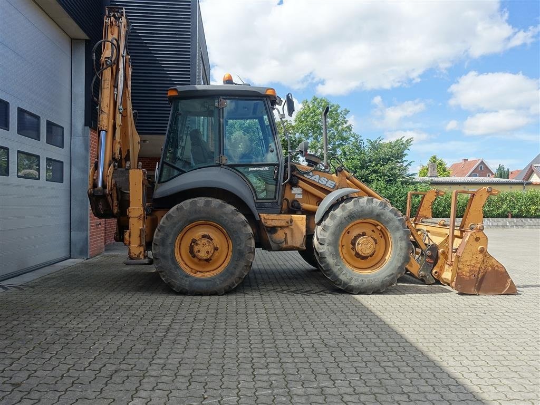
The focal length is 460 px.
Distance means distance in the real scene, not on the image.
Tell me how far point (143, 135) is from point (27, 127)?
4.36 meters

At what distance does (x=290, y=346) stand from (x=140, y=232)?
3097 millimetres

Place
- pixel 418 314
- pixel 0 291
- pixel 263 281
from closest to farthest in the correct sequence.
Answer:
1. pixel 418 314
2. pixel 0 291
3. pixel 263 281

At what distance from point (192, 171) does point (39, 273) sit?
11.9 feet

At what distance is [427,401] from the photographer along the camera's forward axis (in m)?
3.12

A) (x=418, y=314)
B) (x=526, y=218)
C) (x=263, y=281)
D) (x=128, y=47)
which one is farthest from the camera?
(x=526, y=218)

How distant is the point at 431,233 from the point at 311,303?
2.65 meters

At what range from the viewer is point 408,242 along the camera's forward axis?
6.56 meters

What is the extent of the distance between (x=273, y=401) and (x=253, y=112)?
4.64m

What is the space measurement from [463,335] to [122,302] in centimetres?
403

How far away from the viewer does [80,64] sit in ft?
33.6

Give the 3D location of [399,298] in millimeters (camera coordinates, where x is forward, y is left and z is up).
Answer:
(6363, -1784, -1314)

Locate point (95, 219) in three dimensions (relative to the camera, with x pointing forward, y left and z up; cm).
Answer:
(1075, 404, -40)

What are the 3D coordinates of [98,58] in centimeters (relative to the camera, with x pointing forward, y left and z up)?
(1039, 384, 322)

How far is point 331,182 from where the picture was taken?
733 centimetres

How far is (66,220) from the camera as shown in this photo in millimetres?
9828

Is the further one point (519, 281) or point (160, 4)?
point (160, 4)

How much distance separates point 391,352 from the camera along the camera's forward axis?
4.12m

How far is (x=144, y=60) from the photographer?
11805mm

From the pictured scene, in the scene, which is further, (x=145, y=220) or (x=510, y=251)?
(x=510, y=251)

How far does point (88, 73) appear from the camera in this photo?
10281mm

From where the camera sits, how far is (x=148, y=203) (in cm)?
711

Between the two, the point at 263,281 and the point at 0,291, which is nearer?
the point at 0,291
